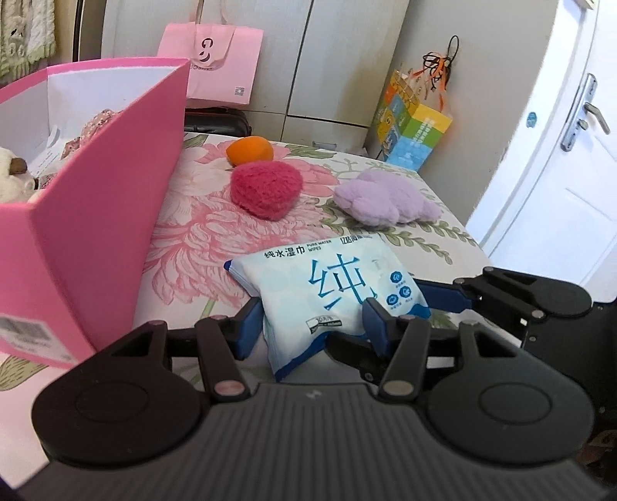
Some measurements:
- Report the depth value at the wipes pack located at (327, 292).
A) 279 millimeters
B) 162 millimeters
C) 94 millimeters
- B)
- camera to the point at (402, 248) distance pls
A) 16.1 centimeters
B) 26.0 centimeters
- B)
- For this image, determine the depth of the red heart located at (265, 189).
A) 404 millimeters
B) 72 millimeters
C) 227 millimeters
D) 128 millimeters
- C)
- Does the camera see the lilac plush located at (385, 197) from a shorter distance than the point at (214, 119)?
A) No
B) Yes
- B)
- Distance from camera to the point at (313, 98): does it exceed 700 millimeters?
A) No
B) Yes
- B)
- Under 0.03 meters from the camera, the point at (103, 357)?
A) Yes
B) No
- B)
